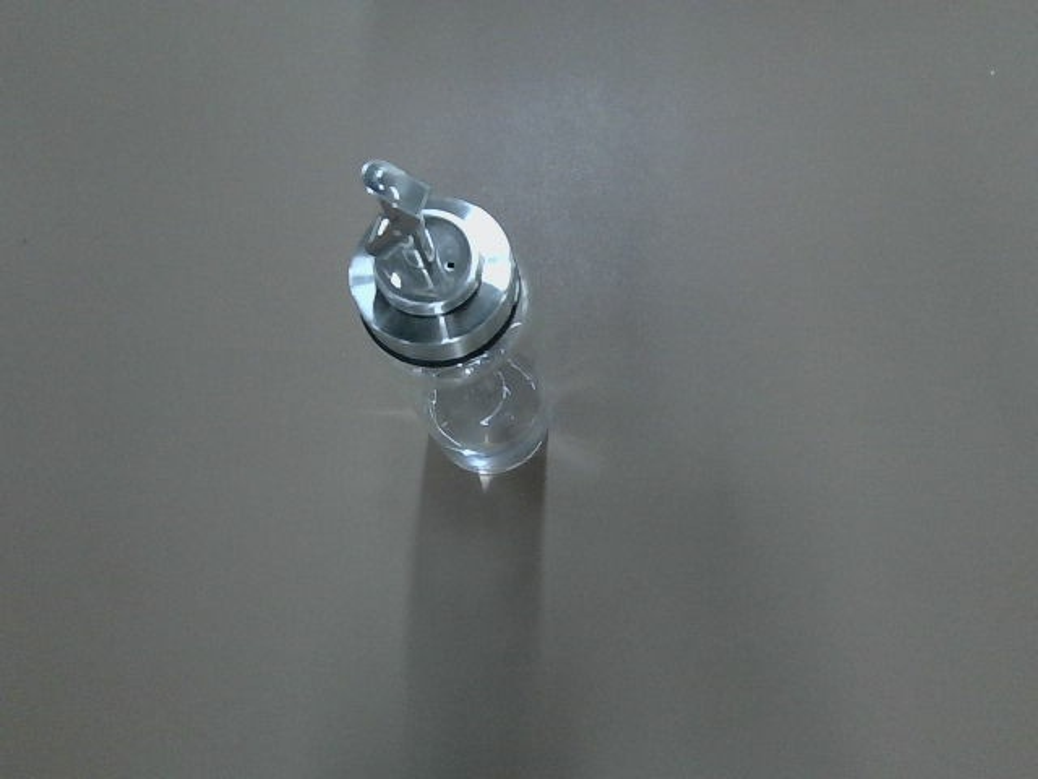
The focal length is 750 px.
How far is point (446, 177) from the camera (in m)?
0.430
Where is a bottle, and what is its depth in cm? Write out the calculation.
Location: (438, 284)
Endpoints: (376, 342), (524, 279)
Size in the image = sqrt((524 - 376)^2 + (342 - 279)^2) = 161 px
Real size: about 5.2 cm
Distance = focal length * real size / size in the image = 750 * 5.2 / 161 = 24.2 cm
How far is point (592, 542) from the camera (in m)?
0.366
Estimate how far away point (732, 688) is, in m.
0.344
